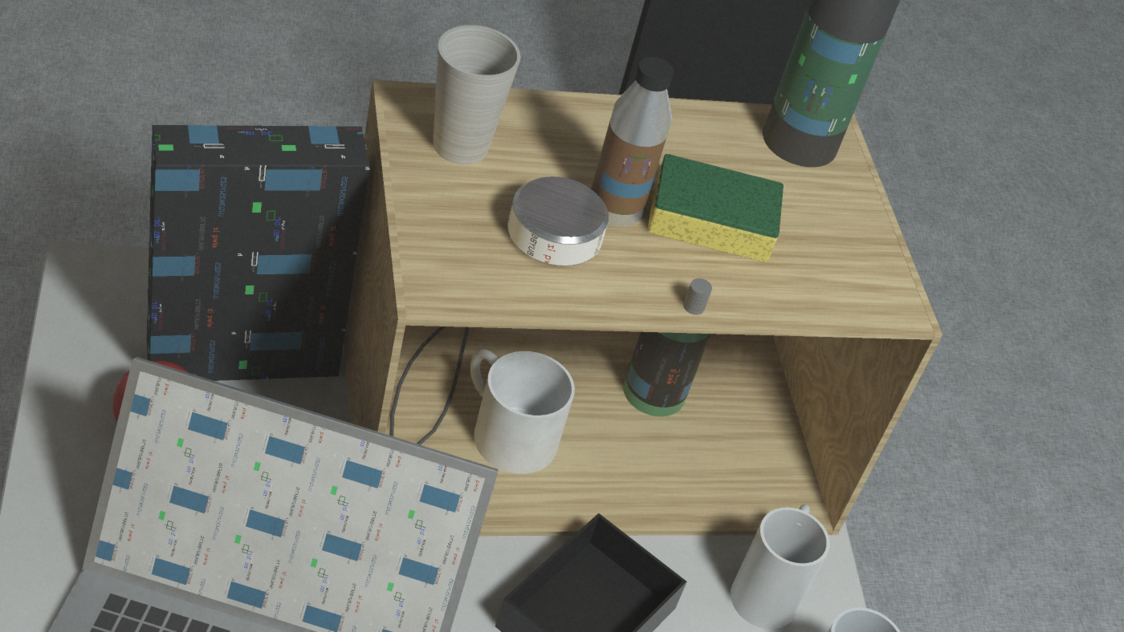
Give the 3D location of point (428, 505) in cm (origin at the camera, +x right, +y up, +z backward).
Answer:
(-11.5, -16.4, -144.1)

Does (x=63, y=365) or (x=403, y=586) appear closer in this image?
(x=403, y=586)

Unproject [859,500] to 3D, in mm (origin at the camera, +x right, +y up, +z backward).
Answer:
(469, -292, -2630)

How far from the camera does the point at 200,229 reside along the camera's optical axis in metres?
1.520

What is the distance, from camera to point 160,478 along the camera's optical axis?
4.782 feet

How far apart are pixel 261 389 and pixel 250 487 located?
24.3 centimetres

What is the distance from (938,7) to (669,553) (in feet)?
7.689

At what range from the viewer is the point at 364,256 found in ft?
5.251

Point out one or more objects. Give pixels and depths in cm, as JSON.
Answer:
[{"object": "bottle", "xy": [634, 143], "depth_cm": 142.9}, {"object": "can", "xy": [557, 220], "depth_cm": 143.6}]

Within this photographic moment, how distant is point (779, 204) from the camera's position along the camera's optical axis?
150.6 cm

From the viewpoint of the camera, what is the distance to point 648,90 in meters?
1.404

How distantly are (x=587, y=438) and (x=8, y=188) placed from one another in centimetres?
142.9

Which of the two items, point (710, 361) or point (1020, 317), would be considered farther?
point (1020, 317)

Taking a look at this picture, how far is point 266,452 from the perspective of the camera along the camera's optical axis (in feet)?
4.736

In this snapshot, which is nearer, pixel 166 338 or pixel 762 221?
pixel 762 221

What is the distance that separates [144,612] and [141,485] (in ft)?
0.367

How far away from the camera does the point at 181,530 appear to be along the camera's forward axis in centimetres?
146.6

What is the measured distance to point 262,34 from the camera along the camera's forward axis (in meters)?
3.147
